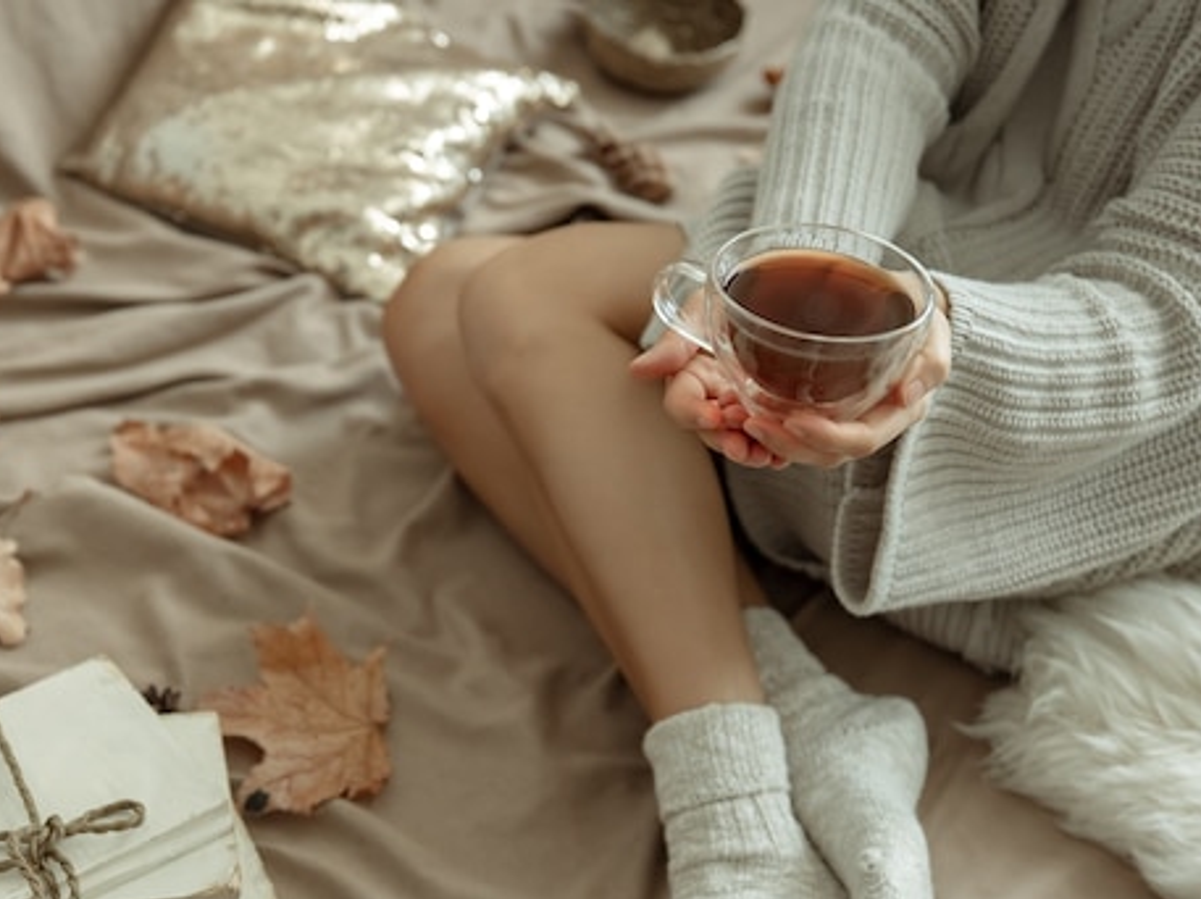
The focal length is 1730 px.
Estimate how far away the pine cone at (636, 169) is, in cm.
177.9
